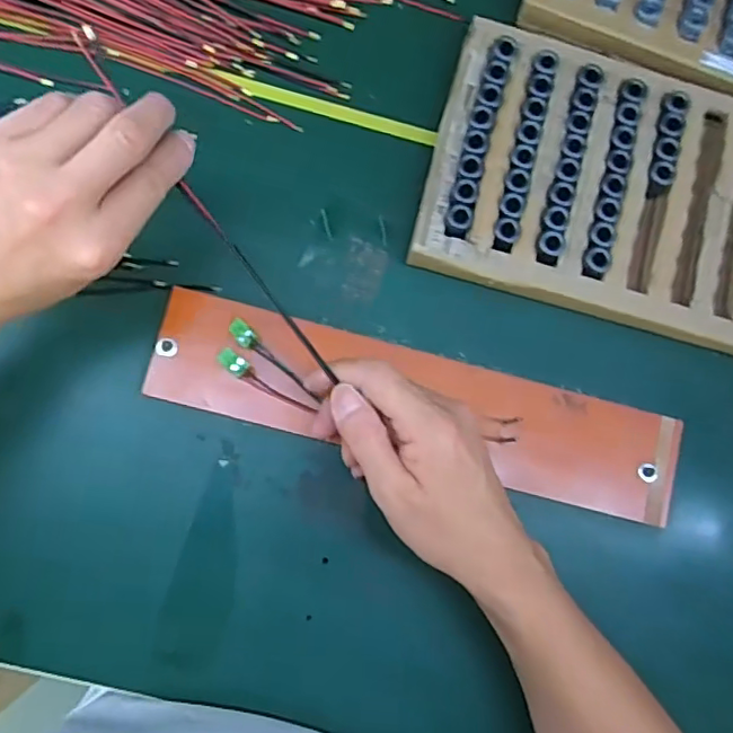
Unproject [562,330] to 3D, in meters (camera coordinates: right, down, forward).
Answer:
(0.132, -0.024, 0.431)

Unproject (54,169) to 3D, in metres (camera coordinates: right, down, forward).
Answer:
(-0.138, -0.087, 0.283)

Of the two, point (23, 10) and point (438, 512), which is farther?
point (23, 10)

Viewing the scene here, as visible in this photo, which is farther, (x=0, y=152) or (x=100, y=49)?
(x=100, y=49)

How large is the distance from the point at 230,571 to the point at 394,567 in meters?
0.10

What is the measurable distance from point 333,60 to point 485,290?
19.5 cm

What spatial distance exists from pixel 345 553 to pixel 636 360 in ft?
0.78

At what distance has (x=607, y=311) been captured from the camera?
426 mm

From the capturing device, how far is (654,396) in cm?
44.3

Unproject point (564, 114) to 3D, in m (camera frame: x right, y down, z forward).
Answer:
(0.133, -0.170, 0.428)

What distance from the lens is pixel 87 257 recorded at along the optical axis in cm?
29.2

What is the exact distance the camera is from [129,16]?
0.43 metres

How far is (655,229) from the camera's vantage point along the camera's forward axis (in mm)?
436

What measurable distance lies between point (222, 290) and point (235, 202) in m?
0.06

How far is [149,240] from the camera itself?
0.42 metres

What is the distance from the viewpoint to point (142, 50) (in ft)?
1.41

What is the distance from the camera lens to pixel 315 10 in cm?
45.2

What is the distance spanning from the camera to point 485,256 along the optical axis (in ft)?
1.36

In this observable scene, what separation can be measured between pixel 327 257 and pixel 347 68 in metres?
0.14

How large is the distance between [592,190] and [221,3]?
28.3 centimetres

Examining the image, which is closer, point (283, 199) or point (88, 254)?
point (88, 254)
